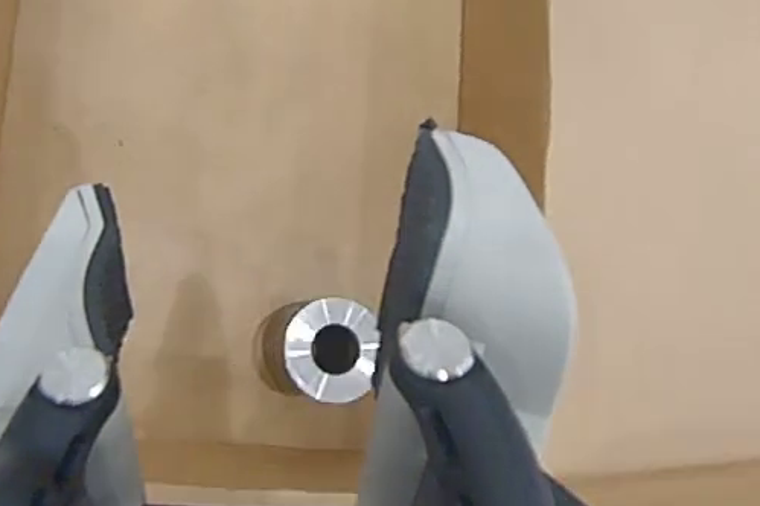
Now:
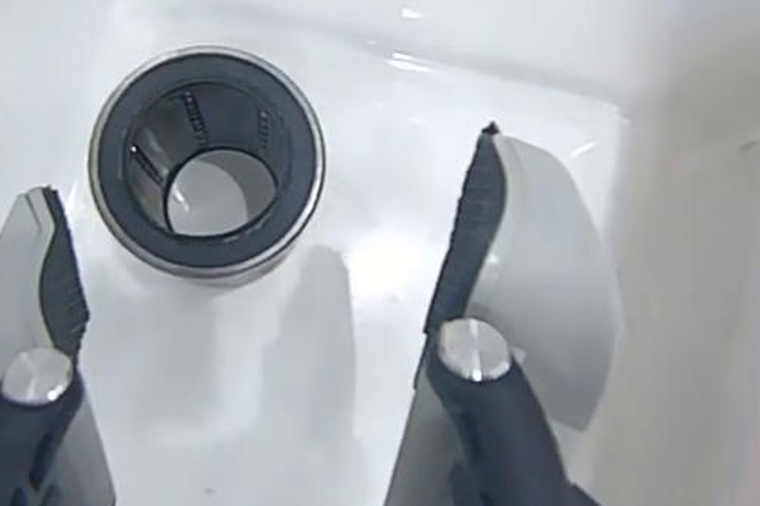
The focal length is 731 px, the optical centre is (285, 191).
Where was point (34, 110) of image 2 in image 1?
out of view
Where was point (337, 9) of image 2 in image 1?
out of view
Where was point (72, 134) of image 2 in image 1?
out of view
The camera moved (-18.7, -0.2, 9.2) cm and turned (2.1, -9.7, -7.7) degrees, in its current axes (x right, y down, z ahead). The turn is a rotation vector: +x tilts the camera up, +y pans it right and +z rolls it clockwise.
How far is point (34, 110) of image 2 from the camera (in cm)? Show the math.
In image 1: out of view, so can't triangulate
Depth ≈ 22.8 cm
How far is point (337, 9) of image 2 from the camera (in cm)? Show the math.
In image 1: out of view, so can't triangulate
Depth ≈ 22.1 cm
